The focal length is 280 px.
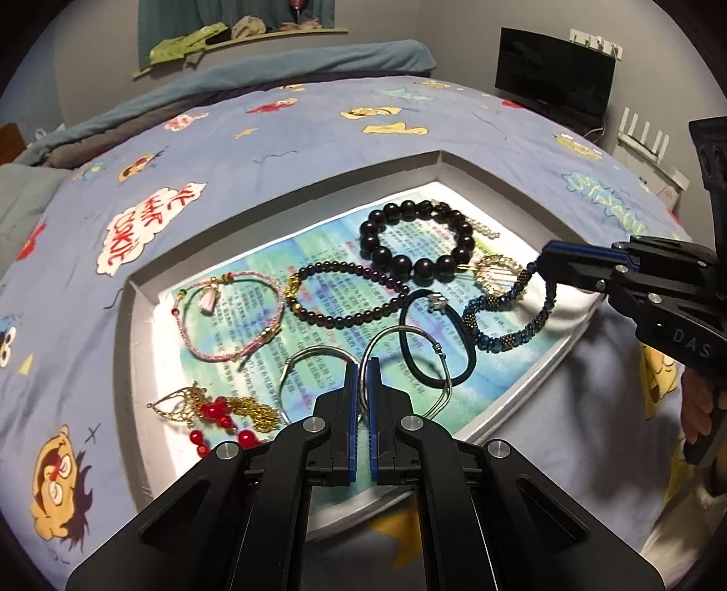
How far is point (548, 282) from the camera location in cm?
12.9

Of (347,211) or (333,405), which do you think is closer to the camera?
(333,405)

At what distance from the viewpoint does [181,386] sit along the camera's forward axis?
133 millimetres

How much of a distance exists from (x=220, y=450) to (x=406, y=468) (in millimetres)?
52

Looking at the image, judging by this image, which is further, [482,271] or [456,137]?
[456,137]

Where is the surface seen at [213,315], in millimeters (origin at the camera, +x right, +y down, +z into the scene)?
(-98, 10, 165)

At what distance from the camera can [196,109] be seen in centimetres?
62.0

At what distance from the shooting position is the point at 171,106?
0.611m

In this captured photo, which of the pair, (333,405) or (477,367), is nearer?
(333,405)

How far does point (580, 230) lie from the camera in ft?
0.704

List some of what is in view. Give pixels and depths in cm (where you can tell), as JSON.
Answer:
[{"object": "shallow grey tray", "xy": [303, 203], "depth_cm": 20.0}, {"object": "thin silver bangle", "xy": [400, 334]}, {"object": "gold earring", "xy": [493, 273], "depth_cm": 17.6}, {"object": "blue cartoon bedspread", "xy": [272, 137], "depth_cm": 37.1}, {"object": "large black bead bracelet", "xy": [415, 239]}, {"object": "dark purple bead bracelet", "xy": [350, 296]}]

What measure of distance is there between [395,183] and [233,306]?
0.546ft

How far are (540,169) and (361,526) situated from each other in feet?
1.401

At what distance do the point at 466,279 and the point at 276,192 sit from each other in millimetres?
196

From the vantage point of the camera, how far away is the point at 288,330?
0.157 metres

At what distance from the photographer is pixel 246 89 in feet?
2.380

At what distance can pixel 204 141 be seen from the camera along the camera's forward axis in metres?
0.407

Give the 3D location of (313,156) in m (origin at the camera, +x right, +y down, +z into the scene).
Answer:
(-0.061, -0.175, 0.304)
